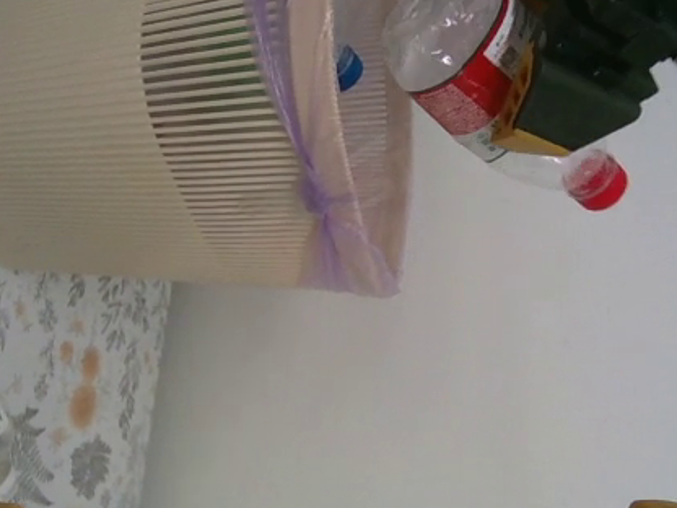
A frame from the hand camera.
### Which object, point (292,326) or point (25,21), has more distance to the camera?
Point (292,326).

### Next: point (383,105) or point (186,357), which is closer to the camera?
Point (383,105).

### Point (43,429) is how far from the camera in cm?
52.9 cm.

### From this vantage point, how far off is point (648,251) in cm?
70.6 cm.

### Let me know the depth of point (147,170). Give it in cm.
35.9 cm.

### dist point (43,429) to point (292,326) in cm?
31.1 cm.

